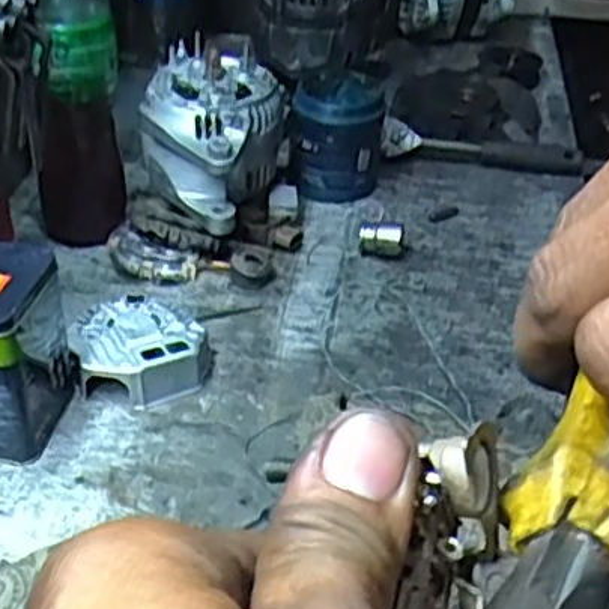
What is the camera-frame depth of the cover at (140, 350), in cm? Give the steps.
Opposite edges: (70, 350), (212, 350)
Actual size parallel to the image plane ≈ 11.1 cm
Apparent size = 212 - 70 = 142 px
Focal length ≈ 890 px
Distance = focal length · actual size / apparent size = 890 · 11.1 / 142 = 69.6 cm
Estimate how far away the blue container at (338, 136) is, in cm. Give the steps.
Opposite edges: (338, 71), (338, 203)
Actual size parallel to the image plane ≈ 13.5 cm
Apparent size = 203 - 71 = 132 px
Distance = focal length · actual size / apparent size = 890 · 13.5 / 132 = 91.0 cm
